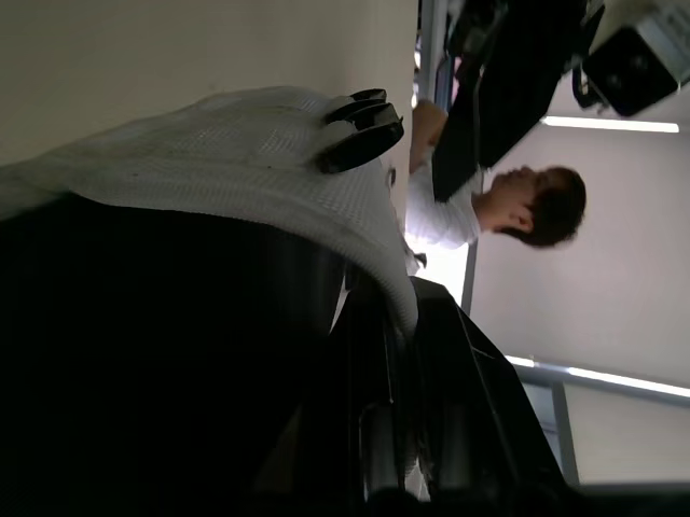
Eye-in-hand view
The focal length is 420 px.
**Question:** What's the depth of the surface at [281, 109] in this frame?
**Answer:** about 10.3 centimeters

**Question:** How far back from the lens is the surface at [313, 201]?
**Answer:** about 6.9 centimeters

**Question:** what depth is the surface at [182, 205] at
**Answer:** about 7.1 centimeters

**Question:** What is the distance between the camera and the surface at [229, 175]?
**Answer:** about 7.1 centimeters

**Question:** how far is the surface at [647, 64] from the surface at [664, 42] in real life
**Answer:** about 1.0 centimeters

